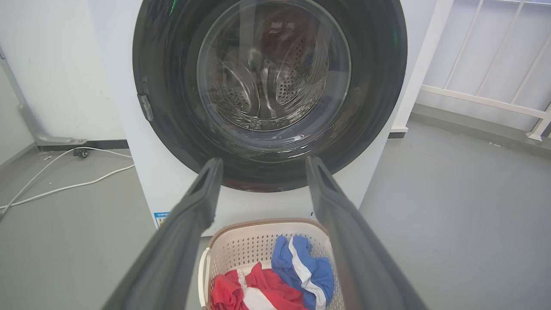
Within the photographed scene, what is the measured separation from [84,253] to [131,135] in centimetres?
44.6

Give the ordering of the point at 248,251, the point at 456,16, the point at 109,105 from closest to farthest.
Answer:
the point at 248,251 → the point at 109,105 → the point at 456,16

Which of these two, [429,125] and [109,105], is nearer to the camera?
[109,105]

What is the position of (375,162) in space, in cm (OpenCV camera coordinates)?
(27.7, 3.8, 57.5)

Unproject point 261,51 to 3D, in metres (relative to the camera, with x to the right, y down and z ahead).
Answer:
(-0.024, -0.193, 0.417)

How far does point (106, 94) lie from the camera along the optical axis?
898 millimetres

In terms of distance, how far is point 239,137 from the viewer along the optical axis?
19.29 inches

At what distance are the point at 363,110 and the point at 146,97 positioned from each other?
1.348 feet

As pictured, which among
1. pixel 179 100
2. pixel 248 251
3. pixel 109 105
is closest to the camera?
pixel 179 100

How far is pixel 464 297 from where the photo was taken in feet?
1.748

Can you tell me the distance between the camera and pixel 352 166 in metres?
0.567

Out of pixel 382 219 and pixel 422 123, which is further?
pixel 422 123

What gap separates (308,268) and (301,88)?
389 mm

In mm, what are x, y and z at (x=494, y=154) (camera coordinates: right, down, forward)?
(1289, 36, 1180)

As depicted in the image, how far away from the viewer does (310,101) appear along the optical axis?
1.611 ft

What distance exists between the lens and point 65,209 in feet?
2.323

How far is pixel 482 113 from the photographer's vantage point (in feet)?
4.853

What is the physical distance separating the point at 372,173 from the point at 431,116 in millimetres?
1357

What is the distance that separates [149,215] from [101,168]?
40.7 centimetres

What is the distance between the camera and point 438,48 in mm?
1471

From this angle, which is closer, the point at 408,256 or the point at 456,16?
the point at 408,256

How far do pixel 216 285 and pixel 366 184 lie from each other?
1.527 feet

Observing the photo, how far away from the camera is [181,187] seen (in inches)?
20.03
